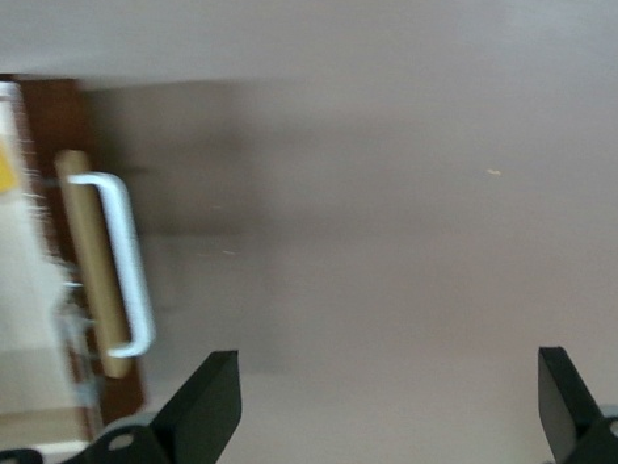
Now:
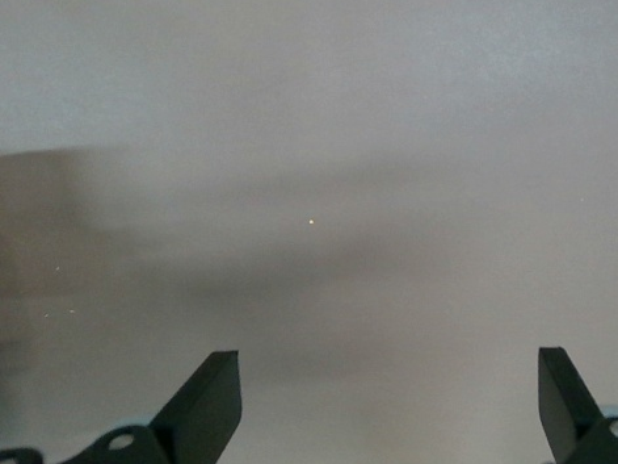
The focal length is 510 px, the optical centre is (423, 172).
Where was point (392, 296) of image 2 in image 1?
[567, 252]
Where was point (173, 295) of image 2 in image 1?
[336, 240]
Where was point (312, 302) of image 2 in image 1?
[483, 255]
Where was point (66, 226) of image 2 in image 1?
[227, 163]
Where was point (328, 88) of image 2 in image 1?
[526, 28]
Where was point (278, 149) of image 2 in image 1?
[465, 91]
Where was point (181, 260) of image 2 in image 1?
[348, 205]
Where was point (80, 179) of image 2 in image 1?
[247, 113]
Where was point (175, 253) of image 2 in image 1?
[342, 196]
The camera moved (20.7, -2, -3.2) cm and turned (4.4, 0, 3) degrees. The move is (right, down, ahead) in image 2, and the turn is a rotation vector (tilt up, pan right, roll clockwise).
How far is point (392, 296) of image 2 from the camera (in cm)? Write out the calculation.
Same point in image 1: (567, 252)
Lens distortion: small
With the camera's turn undone = (567, 252) rotated by (-4.4, 0, -3) degrees = (574, 285)
Shift in x = 574 - 392 = 182 px
Pixels from centre = 574 - 423 = 151 px
Depth = (focal length * move right - pixels from centre * move ahead) / shift = (510 * 20.7 - 151 * (-3.2)) / 182 = (10557 - (-483.2)) / 182 = 11040.2 / 182 = 60.7 cm
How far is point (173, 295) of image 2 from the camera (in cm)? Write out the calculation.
Same point in image 1: (336, 240)
Lens distortion: small
With the camera's turn undone = (336, 240) rotated by (-4.4, 0, -3) degrees = (340, 285)
Shift in x = 340 - 173 = 167 px
Pixels from centre = 340 - 423 = -83 px
Depth = (focal length * move right - pixels from centre * move ahead) / shift = (510 * 20.7 - (-83) * (-3.2)) / 167 = (10557 - 265.6) / 167 = 10291.4 / 167 = 61.6 cm
